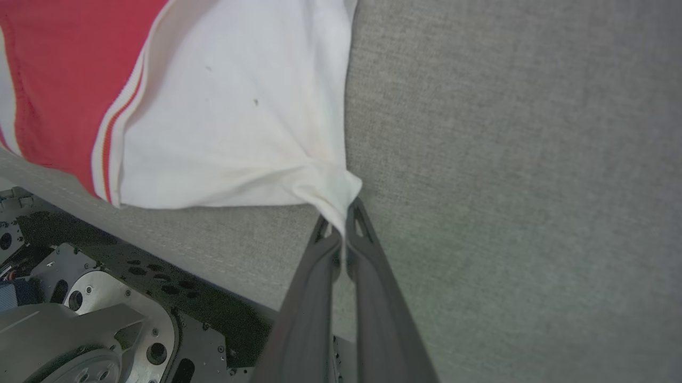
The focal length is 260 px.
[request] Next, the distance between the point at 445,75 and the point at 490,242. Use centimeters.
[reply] 7.2 cm
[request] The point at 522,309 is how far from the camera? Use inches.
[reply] 4.1 in
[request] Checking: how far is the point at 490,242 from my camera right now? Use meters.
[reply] 0.104 m
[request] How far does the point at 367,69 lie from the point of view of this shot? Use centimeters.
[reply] 11.2 cm
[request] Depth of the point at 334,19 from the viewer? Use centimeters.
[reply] 11.2 cm
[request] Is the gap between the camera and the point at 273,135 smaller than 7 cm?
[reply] No
